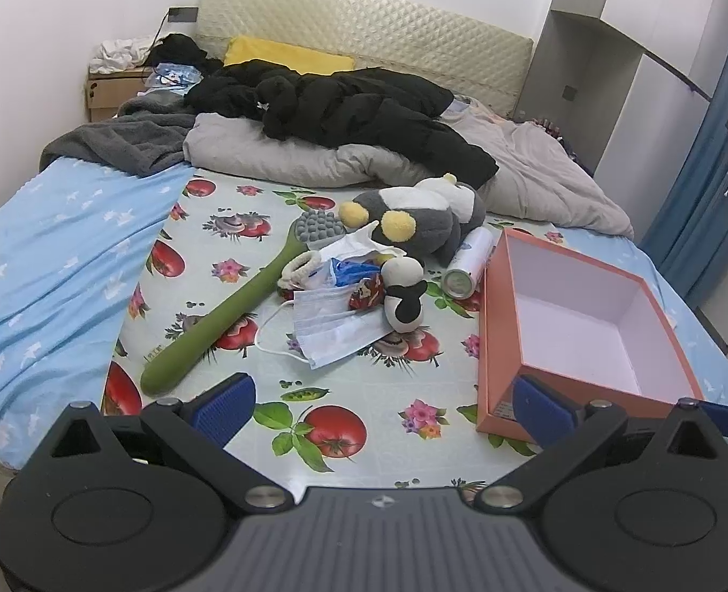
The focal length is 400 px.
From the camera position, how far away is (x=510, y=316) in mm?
467

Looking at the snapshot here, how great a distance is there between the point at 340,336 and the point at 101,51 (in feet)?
6.26

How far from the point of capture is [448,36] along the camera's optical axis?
1.76 m

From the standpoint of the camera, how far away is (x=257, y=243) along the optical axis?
2.172ft

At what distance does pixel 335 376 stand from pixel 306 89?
69.8cm

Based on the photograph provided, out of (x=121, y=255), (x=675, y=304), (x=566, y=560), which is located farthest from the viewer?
(x=675, y=304)

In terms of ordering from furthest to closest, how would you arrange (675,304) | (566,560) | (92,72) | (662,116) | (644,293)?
(662,116) > (92,72) > (675,304) > (644,293) > (566,560)

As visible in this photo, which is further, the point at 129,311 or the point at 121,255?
the point at 121,255

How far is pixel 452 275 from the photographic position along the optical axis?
64.9 centimetres

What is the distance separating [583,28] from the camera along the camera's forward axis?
1.67 metres

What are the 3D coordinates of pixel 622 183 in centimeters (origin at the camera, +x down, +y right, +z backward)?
(-66.0, 151.9, -194.1)

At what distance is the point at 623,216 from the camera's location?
113.1 cm

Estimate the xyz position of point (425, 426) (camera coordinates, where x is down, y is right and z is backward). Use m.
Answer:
(0.152, 0.070, -0.446)

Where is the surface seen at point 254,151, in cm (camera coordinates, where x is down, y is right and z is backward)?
(-32.8, -25.3, -85.1)

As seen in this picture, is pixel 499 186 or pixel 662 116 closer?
pixel 499 186

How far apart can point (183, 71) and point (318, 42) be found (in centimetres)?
70.1

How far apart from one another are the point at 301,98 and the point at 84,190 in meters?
0.54

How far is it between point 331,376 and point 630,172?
2.29 m

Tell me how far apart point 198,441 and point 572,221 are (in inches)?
44.83

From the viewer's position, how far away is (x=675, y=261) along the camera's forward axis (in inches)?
77.14

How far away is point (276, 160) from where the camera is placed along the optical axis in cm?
84.4

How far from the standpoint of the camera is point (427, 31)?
5.730 feet

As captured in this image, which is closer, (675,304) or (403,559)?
(403,559)
